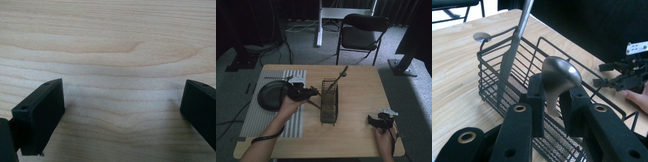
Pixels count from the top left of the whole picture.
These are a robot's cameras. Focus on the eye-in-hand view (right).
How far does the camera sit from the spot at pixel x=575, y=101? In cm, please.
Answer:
7.5 centimeters.
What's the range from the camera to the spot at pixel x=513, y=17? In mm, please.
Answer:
546 millimeters.
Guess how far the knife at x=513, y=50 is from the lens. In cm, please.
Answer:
23.1 centimeters.
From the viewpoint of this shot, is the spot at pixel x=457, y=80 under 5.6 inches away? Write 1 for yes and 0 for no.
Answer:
0
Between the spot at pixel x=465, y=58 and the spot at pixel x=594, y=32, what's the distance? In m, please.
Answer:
1.132 meters.
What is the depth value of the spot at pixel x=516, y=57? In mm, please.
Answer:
401 millimeters.
